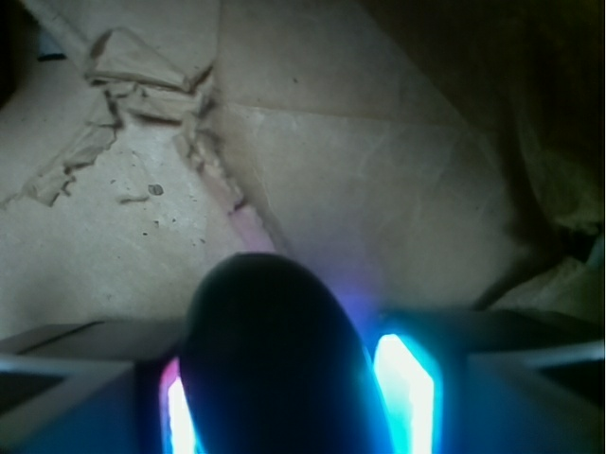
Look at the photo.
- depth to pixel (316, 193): 6.4 centimetres.
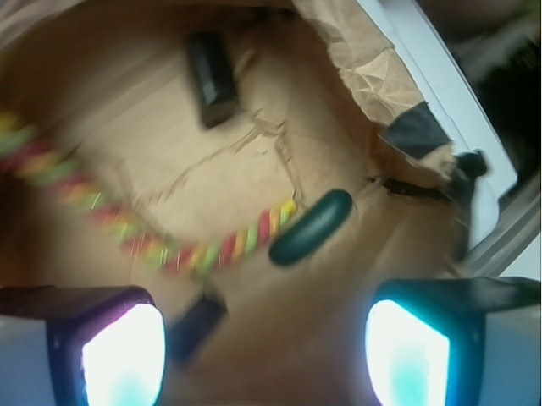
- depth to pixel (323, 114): 21.0 centimetres.
